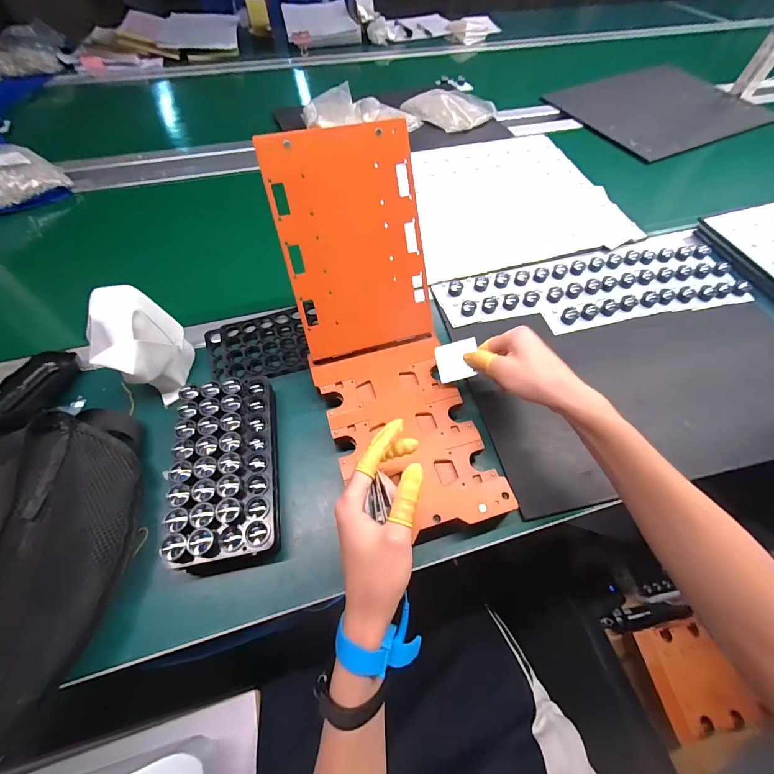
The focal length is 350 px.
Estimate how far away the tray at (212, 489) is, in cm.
37.9
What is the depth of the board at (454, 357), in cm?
42.0
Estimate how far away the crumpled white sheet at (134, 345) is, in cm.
41.5
